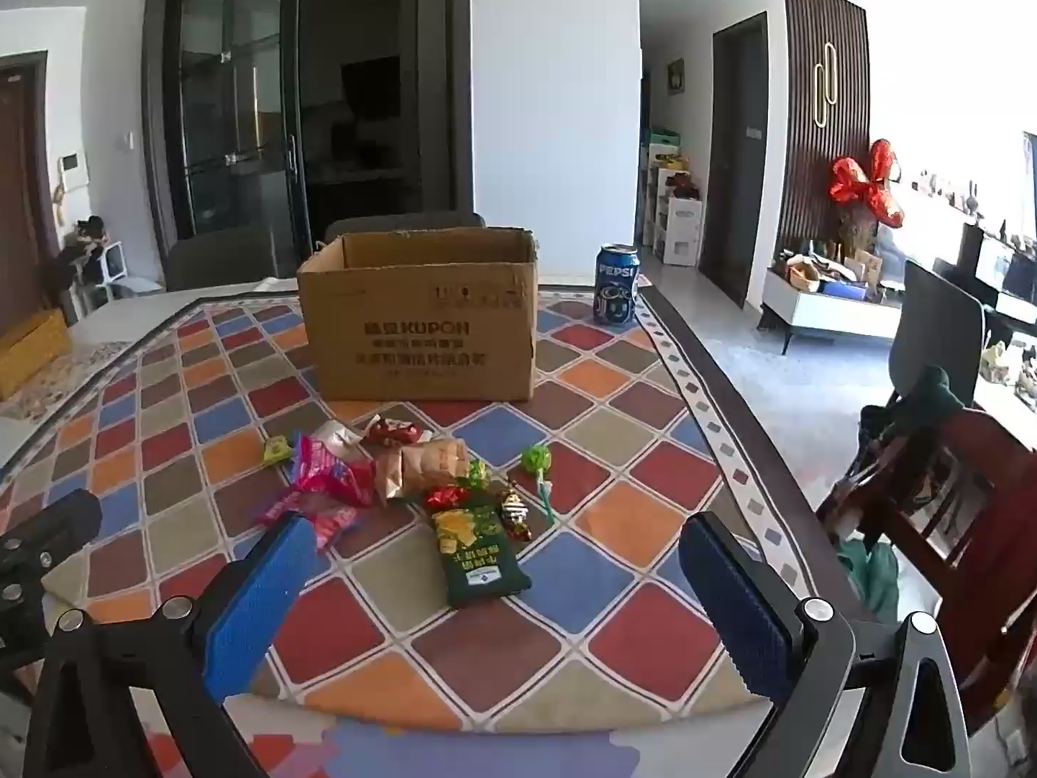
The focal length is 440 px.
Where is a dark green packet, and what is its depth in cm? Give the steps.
Position in the image: (477, 553)
Edge pixels: (440, 557), (509, 540)
Size in the image = √((509 − 440)² + (557 − 540)²) = 71 px
True size ≈ 4.6 cm
Depth = focal length × true size / size in the image = 440 × 4.6 / 71 = 28.5 cm
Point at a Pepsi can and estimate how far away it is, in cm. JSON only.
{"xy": [617, 264], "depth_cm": 58.3}
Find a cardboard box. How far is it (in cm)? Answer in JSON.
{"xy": [405, 313], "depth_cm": 40.6}
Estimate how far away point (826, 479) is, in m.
1.30
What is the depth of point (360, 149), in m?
1.91
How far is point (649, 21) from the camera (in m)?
3.02
